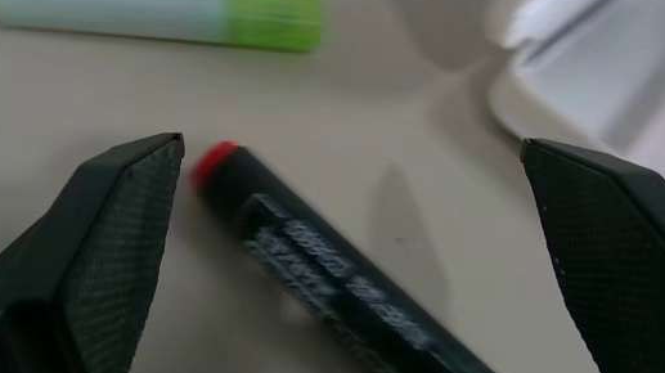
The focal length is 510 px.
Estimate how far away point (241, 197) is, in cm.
12.9
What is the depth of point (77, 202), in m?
0.067
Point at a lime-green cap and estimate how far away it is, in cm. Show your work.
Pixel: (273, 14)
Endpoints: (228, 11), (323, 19)
Apparent span = sqrt((323 - 228)^2 + (19 - 11)^2) = 95 px
Actual span: about 3.3 cm
Distance = focal length * actual span / apparent span = 510 * 3.3 / 95 = 17.7 cm
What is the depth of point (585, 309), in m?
0.079
